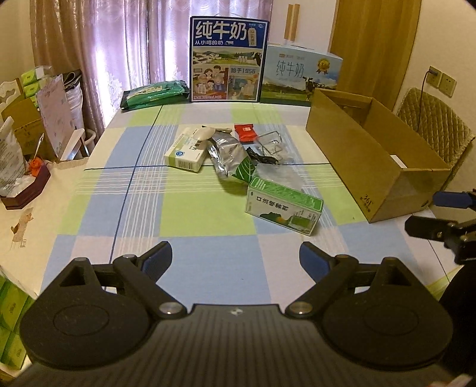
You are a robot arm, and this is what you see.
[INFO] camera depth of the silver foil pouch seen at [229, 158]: 405 mm
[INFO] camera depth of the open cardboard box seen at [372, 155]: 336 mm
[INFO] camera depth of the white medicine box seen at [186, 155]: 422 mm
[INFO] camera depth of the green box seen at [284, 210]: 323 mm
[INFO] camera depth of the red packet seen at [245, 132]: 514 mm
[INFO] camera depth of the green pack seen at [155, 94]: 602 mm
